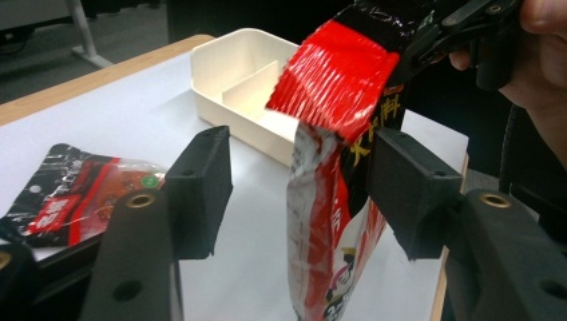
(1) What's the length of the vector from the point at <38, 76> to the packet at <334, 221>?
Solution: ~191.9 cm
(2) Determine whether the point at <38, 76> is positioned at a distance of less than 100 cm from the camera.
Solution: Nope
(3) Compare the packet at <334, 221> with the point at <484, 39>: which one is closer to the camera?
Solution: The packet at <334, 221>
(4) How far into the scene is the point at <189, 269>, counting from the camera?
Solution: ~26.0 cm
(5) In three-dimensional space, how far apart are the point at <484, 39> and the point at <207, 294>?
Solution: ~27.7 cm
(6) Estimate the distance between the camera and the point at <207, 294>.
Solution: ~24.7 cm
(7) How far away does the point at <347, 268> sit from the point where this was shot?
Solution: ~17.7 cm
